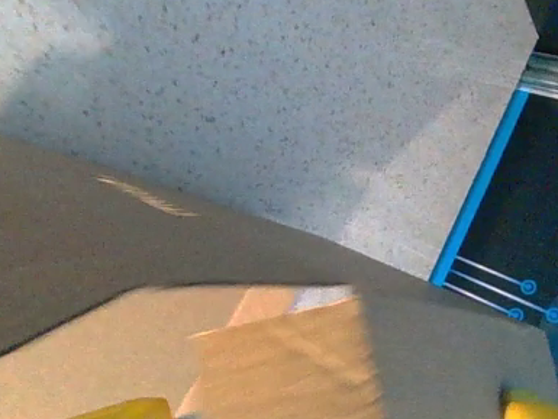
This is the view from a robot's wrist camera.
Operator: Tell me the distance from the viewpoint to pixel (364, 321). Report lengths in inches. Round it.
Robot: 4 inches.
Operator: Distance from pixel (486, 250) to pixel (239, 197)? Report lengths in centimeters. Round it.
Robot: 42 centimeters.
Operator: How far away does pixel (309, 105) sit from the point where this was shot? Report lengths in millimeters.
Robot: 392 millimeters.
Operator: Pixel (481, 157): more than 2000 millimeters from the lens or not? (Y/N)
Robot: N.
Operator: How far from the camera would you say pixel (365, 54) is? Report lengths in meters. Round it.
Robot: 0.42 meters.
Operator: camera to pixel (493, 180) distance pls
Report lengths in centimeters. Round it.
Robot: 70 centimeters.
